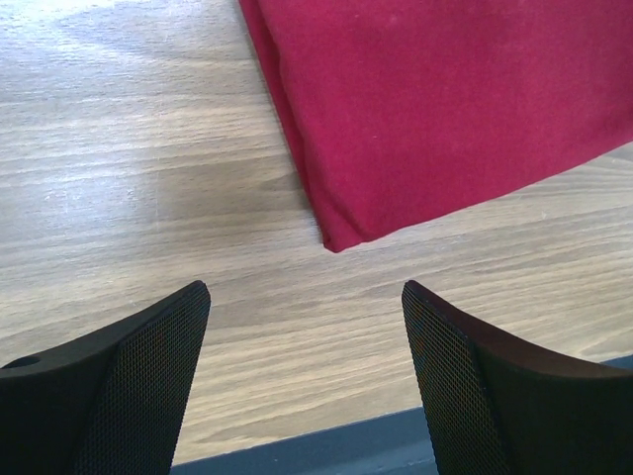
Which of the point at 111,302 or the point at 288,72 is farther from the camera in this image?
the point at 111,302

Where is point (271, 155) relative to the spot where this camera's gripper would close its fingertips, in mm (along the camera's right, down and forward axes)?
(-16, -56, 27)

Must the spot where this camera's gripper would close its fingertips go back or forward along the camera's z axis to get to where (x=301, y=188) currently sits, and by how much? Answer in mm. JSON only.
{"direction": "forward", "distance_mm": 38}

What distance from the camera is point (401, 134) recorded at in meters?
0.179

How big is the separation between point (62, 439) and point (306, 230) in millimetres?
142

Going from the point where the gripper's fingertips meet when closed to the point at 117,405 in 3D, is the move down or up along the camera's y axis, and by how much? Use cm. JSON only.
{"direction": "down", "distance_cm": 2.0}

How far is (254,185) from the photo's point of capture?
18.1cm

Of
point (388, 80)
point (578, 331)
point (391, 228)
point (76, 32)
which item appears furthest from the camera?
point (578, 331)

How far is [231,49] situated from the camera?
6.07 inches

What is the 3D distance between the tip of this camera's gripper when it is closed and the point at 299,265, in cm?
5.7

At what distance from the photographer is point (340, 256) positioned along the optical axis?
0.689ft

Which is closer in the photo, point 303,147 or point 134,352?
point 134,352

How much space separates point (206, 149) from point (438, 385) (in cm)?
13.0

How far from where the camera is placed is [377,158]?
7.07 inches

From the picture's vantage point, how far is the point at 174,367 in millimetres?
117

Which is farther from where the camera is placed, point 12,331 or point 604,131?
point 604,131

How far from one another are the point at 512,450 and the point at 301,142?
140mm

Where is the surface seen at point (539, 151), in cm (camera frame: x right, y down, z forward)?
(11.7, -4.8, 20.4)

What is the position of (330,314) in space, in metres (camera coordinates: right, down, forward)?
(0.007, 0.041, 0.226)

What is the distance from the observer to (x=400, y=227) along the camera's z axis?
0.195 m

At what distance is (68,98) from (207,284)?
0.326 ft

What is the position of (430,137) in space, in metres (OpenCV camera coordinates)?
(0.053, -0.050, 0.184)

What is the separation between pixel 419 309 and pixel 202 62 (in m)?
0.126

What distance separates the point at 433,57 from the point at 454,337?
13.1cm

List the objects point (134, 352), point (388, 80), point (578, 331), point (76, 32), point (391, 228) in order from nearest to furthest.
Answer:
point (134, 352)
point (76, 32)
point (388, 80)
point (391, 228)
point (578, 331)

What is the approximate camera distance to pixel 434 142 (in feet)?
0.608

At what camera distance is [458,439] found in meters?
0.094
